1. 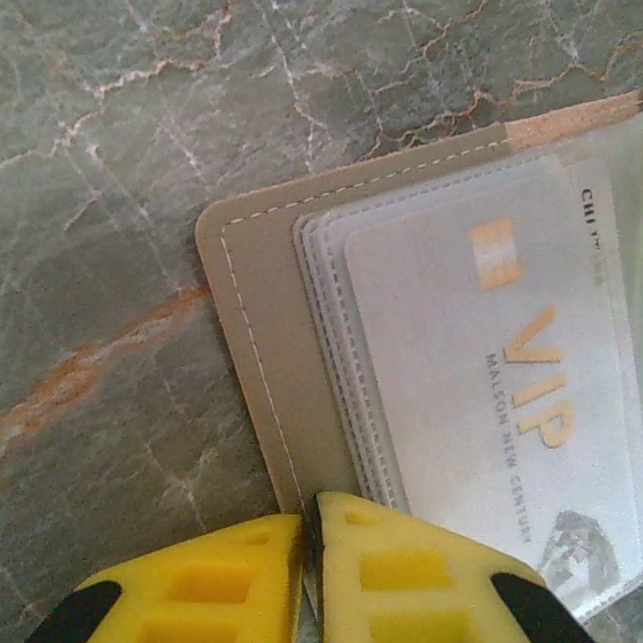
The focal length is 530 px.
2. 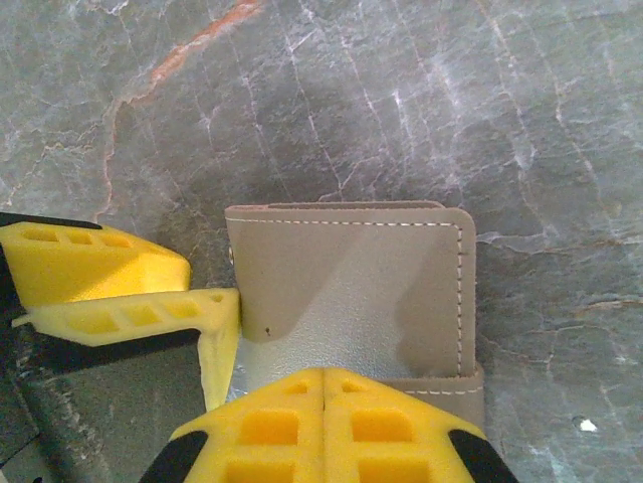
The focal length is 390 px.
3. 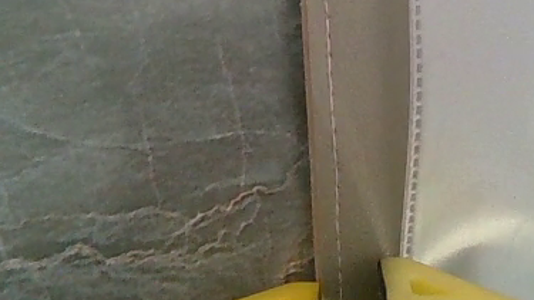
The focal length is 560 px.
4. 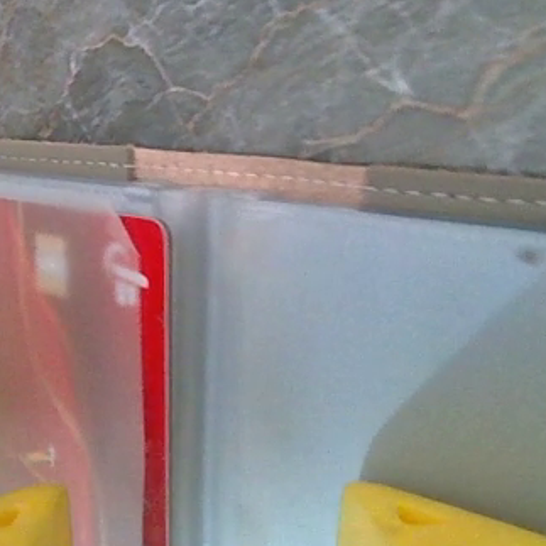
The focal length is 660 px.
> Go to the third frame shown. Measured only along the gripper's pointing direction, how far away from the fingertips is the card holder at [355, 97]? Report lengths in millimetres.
~13 millimetres.
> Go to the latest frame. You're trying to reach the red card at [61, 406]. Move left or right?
Left.
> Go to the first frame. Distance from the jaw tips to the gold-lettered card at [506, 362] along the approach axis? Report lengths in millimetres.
~10 millimetres.
